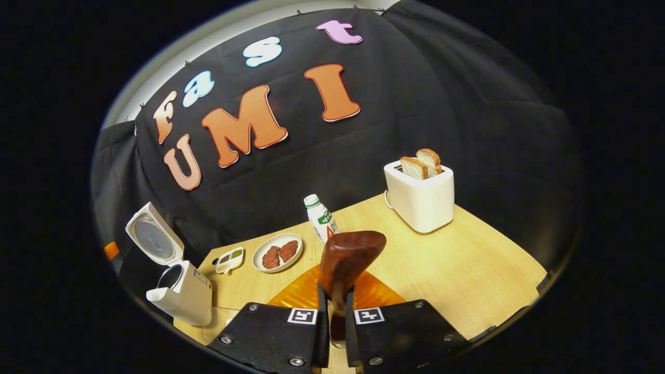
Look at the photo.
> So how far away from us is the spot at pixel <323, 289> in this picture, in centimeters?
Approximately 9.2 centimeters.
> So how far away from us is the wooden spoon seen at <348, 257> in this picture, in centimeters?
Approximately 7.6 centimeters.
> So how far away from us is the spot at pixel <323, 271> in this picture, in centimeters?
Approximately 8.6 centimeters.
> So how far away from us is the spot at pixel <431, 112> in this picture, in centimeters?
Approximately 56.2 centimeters.
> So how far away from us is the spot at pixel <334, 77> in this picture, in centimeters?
Approximately 50.3 centimeters.
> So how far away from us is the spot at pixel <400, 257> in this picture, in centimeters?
Approximately 33.5 centimeters.
